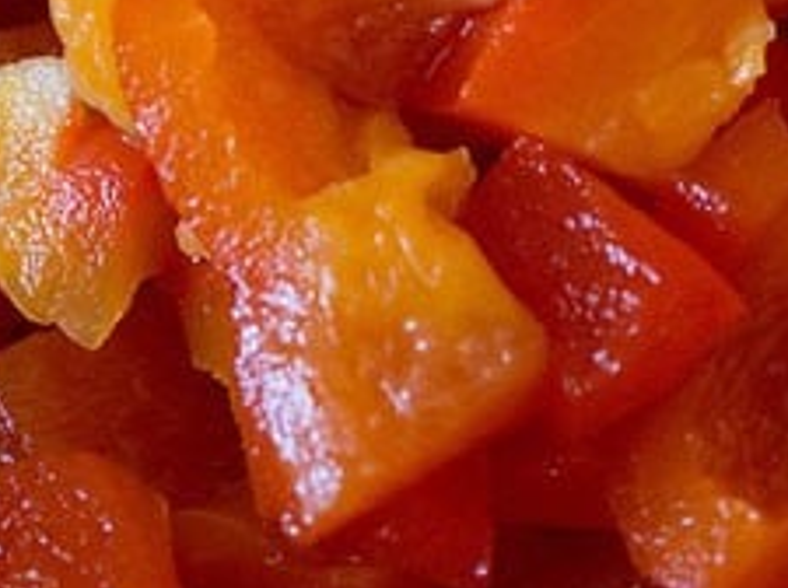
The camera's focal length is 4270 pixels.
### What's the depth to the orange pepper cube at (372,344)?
About 22.2 cm.

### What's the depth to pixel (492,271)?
About 22.5 cm.

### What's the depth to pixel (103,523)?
About 22.2 cm.

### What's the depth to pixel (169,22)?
About 22.9 cm.

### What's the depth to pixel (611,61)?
About 23.0 cm.

